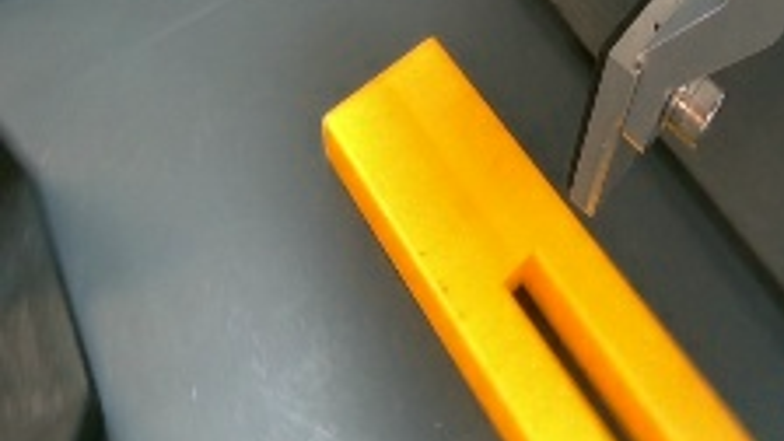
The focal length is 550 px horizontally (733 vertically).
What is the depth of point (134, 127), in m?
0.21
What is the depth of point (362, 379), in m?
0.18
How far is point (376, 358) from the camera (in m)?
0.18
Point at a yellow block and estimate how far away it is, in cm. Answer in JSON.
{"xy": [463, 215], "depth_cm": 18.3}
